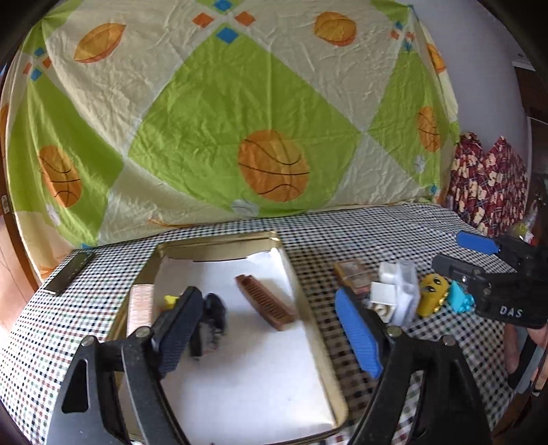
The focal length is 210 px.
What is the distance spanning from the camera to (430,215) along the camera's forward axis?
47.0 cm

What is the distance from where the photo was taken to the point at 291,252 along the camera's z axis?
36.5cm

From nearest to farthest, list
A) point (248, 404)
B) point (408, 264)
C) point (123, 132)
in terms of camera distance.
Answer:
point (248, 404) < point (408, 264) < point (123, 132)

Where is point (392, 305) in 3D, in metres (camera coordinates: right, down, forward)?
(0.136, 0.078, 0.190)

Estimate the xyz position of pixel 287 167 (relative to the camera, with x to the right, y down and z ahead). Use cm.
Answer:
(4.2, -14.2, 43.1)

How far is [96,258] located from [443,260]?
1.917 ft

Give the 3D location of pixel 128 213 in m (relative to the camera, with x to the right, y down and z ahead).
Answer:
(-0.314, -0.046, 0.396)

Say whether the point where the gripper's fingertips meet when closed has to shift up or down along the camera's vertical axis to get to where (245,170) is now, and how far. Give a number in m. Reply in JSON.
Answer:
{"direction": "up", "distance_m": 0.164}

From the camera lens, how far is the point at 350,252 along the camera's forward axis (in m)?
0.35

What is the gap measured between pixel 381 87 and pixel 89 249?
0.86 metres

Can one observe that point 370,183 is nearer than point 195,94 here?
No

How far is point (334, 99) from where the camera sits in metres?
0.39

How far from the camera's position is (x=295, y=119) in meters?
0.39

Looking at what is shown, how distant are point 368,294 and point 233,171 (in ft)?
1.09

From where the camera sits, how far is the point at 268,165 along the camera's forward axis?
419 millimetres

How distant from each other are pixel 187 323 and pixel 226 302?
169 mm

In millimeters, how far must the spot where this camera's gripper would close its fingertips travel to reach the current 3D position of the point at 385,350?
83

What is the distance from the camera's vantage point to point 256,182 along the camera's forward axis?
428 millimetres

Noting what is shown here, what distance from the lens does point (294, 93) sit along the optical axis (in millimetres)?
366

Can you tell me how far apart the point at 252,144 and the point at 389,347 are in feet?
1.34

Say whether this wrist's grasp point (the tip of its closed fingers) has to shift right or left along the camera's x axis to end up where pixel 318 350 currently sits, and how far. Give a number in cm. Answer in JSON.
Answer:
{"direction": "right", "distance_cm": 4.2}

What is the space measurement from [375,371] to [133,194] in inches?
19.26

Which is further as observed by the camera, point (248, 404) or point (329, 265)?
point (329, 265)

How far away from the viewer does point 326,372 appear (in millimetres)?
129

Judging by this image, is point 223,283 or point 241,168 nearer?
point 223,283

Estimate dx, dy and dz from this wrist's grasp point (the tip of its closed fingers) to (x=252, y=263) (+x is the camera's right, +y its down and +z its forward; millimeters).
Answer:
(-25, 12, 199)

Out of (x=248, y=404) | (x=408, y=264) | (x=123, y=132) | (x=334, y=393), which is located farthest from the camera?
(x=123, y=132)
